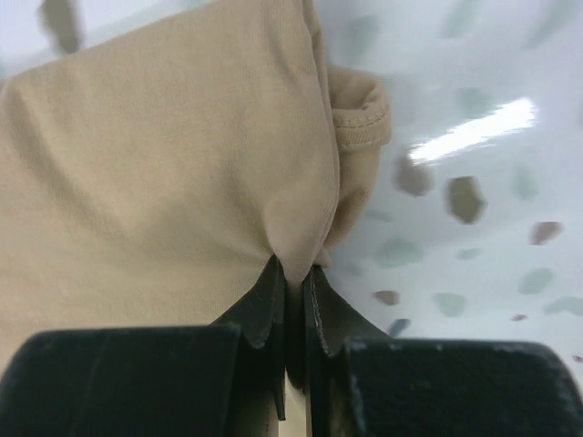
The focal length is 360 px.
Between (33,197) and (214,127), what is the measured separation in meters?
0.082

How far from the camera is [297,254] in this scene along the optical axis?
122mm

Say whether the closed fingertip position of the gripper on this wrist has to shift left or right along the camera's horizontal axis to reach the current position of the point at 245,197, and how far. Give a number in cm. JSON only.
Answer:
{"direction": "left", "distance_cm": 1.8}

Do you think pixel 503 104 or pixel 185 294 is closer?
pixel 503 104

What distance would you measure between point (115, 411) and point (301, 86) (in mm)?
101

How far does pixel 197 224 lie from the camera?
13.6cm

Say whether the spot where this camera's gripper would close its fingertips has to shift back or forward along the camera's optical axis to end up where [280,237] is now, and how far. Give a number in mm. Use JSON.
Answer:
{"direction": "back", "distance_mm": 24}

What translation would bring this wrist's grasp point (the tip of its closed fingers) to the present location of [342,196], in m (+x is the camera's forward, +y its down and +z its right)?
(-0.022, -0.028, 0.017)

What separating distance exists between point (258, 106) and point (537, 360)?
0.338ft

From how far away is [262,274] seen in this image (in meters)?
0.121

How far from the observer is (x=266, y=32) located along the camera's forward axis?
106mm

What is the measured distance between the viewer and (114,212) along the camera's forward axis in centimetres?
13.9

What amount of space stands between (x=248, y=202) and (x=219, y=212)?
1.2 centimetres

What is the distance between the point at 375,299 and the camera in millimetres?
162

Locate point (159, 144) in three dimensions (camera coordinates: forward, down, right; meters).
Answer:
(0.126, -0.028, -0.049)

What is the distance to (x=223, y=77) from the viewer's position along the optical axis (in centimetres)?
11.4

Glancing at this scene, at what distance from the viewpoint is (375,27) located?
0.366ft

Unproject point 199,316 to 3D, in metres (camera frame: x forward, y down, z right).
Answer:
(0.160, 0.041, -0.045)

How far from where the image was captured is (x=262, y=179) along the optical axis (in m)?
0.125

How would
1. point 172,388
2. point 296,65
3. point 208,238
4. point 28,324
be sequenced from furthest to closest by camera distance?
point 28,324, point 208,238, point 296,65, point 172,388

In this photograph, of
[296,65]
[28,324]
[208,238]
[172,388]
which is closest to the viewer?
[172,388]

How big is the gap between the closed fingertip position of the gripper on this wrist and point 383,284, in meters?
0.040

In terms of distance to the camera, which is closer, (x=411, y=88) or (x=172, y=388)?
(x=172, y=388)

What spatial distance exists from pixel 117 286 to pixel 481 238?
0.512 feet

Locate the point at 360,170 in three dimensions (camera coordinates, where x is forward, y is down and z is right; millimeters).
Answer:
(123, -18, 21)

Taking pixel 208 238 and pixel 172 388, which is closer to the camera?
pixel 172 388

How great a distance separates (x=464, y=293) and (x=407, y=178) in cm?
6.0
